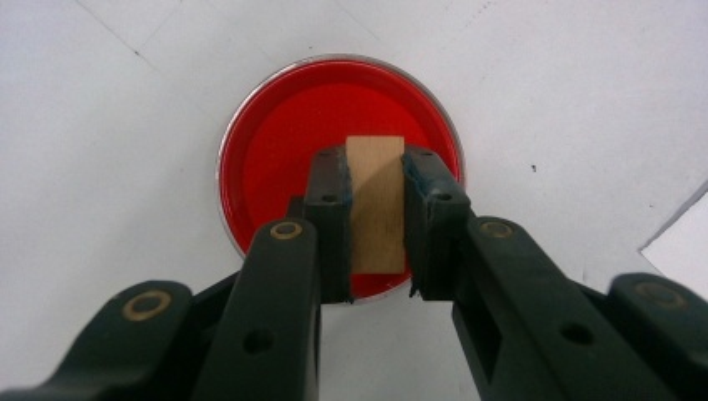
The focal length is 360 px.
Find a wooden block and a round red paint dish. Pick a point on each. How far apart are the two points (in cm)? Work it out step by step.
Wooden block: pixel (374, 152), depth ≈ 10.1 cm
Round red paint dish: pixel (333, 97), depth ≈ 11.6 cm
Gap in the image plane ≈ 2.3 cm
Depth gap = 11.6 - 10.1 = 1.5 cm
Straight-line distance = √(gap in the image plane² + depth gap²) = √(2.3² + 1.5²) = 2.7 cm
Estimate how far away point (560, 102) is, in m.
0.126
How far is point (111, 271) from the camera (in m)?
0.132
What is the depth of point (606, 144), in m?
0.126
